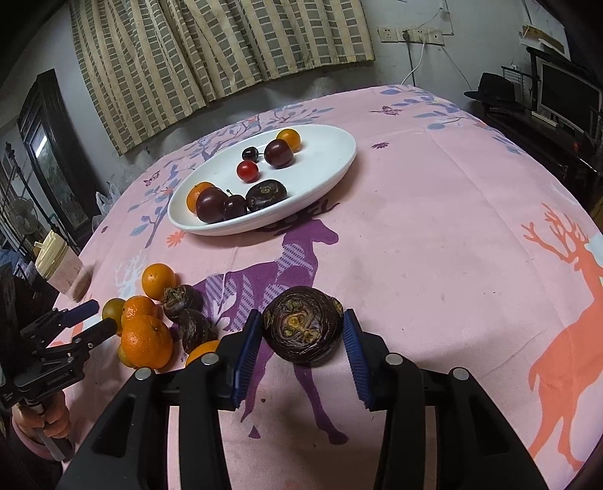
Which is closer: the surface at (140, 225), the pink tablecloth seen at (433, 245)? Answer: The pink tablecloth seen at (433, 245)
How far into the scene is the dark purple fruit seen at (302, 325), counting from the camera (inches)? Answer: About 4.5 in
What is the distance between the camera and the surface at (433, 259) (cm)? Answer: About 15.0 cm
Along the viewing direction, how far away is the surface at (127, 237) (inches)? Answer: About 13.0 in
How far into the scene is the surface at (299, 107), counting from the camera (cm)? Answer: About 53.7 cm
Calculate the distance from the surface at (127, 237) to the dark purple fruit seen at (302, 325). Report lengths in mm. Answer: About 388 mm
